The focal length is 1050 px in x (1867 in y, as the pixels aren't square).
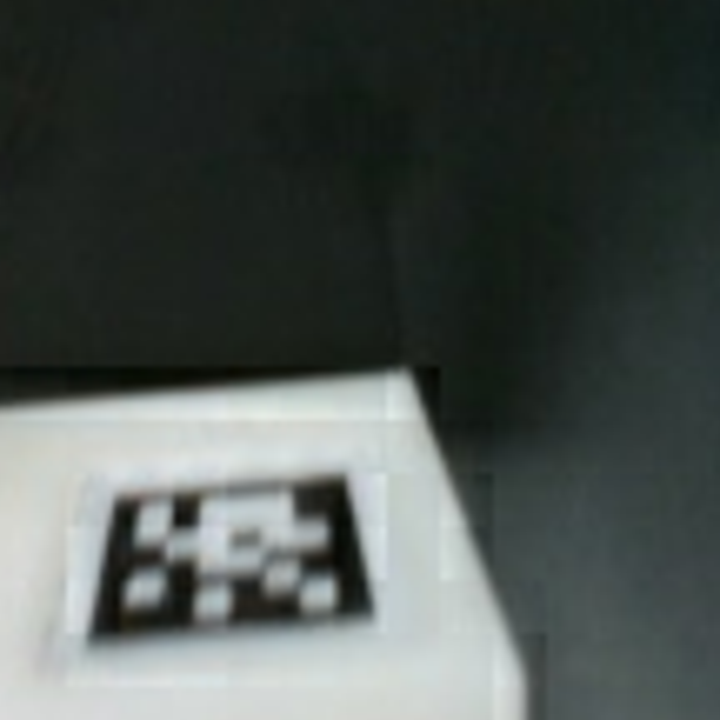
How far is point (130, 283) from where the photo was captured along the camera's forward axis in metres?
0.105

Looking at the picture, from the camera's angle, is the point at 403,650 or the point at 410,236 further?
the point at 410,236

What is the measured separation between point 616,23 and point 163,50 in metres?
0.044

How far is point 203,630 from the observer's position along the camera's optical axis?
71mm

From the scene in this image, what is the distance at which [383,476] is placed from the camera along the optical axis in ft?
0.294

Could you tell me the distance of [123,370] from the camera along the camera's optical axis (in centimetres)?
10.7

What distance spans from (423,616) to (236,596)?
13 millimetres

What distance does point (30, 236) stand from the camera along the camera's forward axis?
0.103 metres

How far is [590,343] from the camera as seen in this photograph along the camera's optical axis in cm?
11.2

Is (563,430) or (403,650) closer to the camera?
(403,650)

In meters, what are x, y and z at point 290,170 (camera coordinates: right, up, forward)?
(-0.007, 0.011, 0.105)

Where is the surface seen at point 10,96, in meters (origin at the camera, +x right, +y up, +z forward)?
(-0.035, 0.015, 0.101)

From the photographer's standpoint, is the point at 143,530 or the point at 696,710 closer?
the point at 143,530

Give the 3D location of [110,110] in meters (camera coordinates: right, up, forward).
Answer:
(-0.025, 0.014, 0.102)

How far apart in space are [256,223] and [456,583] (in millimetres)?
39

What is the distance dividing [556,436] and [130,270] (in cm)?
4.5

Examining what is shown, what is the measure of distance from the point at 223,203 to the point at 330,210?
11 mm

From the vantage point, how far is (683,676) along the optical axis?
11.9cm

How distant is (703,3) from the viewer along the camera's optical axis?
0.108 m

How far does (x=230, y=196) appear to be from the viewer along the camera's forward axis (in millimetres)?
105
